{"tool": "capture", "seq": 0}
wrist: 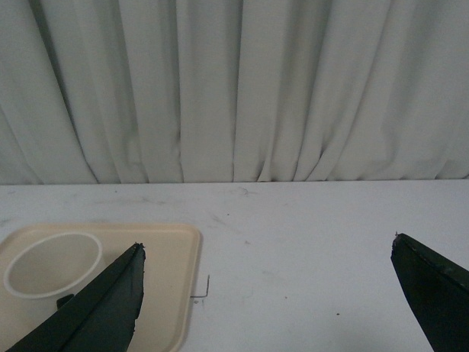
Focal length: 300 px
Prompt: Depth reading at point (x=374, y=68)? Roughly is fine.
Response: ~19 in

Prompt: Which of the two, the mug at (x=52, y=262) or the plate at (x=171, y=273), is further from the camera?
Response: The plate

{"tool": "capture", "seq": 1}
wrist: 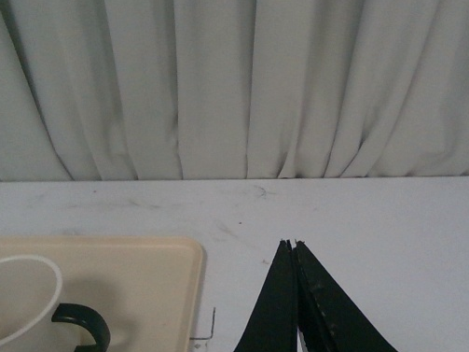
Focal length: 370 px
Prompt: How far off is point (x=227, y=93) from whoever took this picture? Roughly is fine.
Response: ~19 in

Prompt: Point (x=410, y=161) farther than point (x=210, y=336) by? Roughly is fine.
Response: ~8 in

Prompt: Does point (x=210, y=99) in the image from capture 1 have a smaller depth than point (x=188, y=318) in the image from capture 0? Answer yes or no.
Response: No

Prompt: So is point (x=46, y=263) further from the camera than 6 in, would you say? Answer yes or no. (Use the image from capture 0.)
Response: Yes

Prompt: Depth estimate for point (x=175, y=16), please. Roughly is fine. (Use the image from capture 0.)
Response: ~17 in

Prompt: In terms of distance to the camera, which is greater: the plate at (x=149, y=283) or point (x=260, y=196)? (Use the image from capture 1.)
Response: Point (x=260, y=196)

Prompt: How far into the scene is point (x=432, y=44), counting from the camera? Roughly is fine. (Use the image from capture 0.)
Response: ~19 in

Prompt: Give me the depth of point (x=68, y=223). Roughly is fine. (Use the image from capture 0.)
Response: ~20 in

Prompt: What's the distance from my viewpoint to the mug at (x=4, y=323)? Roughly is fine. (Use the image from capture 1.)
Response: ~14 in

